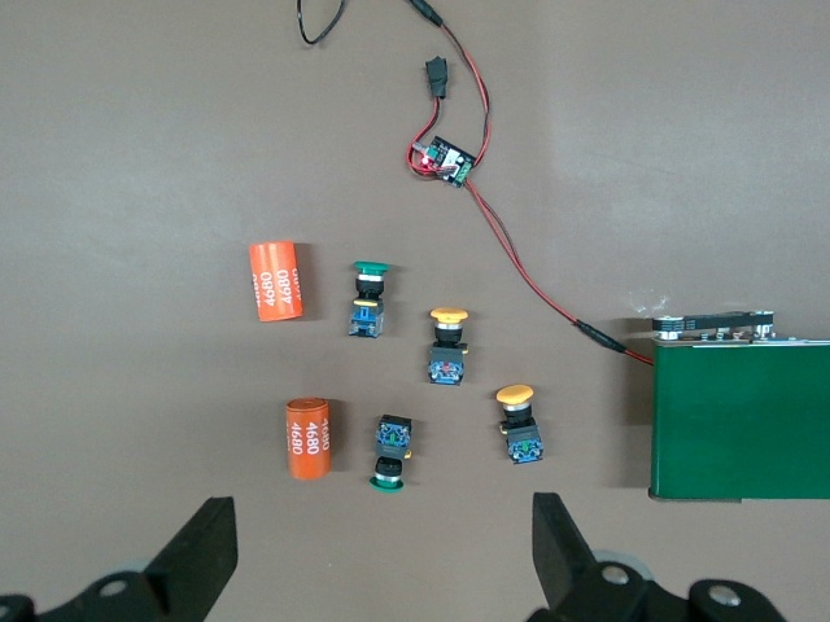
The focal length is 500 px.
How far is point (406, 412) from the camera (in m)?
0.567
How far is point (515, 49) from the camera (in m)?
0.507
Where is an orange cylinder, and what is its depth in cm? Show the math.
Location: (306, 414)
Endpoints: (308, 398), (308, 478)
Size in the image = 478 - 398 = 80 px
Actual size ≈ 8.6 cm
Depth = focal length × actual size / size in the image = 500 × 8.6 / 80 = 53.8 cm
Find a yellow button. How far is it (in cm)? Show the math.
Location: (516, 394)
Endpoints: (497, 395), (532, 395)
Size in the image = 532 - 497 = 35 px
Actual size ≈ 3.6 cm
Depth = focal length × actual size / size in the image = 500 × 3.6 / 35 = 51.4 cm
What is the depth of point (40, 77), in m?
0.551
